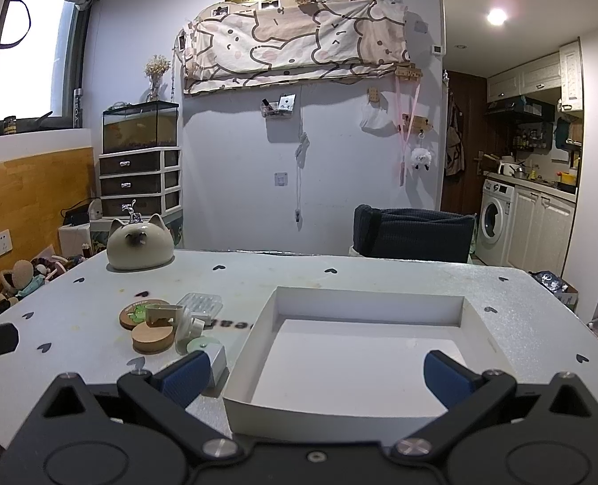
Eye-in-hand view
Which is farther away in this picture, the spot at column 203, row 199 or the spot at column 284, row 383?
spot at column 203, row 199

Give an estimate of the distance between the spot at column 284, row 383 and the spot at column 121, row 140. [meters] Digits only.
1.28

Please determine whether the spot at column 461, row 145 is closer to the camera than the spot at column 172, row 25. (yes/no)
no

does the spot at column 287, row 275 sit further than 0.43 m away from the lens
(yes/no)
yes

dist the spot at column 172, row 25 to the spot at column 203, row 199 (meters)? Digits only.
0.87

